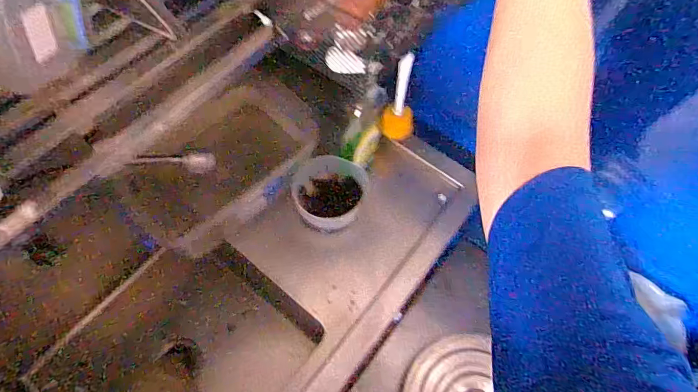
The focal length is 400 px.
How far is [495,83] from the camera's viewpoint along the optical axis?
0.33 metres

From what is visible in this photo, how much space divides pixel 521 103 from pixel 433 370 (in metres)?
0.89

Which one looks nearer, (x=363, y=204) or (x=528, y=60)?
(x=528, y=60)

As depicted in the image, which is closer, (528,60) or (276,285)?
(528,60)

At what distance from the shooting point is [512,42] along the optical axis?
0.33 metres

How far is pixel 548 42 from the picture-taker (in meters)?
0.32

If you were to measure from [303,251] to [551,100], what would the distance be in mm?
614

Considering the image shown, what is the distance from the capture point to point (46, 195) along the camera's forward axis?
0.42 metres

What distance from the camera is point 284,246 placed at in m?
0.83

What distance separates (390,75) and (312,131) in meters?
0.19

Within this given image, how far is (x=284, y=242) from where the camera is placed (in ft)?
2.73

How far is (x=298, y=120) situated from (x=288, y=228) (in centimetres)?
22.5

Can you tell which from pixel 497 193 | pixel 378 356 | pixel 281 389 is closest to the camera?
pixel 497 193

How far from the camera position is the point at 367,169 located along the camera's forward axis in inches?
34.55

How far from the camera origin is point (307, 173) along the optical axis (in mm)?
848

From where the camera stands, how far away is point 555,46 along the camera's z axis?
1.030 ft

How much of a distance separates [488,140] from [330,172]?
1.797 ft

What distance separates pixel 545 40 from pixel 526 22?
22mm

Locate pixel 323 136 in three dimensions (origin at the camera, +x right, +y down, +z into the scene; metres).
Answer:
(-0.053, -0.124, 0.842)

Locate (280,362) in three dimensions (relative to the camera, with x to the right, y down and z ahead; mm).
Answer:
(-132, 320, 772)

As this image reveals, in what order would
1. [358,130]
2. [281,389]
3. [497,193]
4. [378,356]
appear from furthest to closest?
[378,356], [358,130], [281,389], [497,193]

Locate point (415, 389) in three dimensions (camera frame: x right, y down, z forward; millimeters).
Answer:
(167, 487, 1030)

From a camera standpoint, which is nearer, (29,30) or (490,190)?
(490,190)
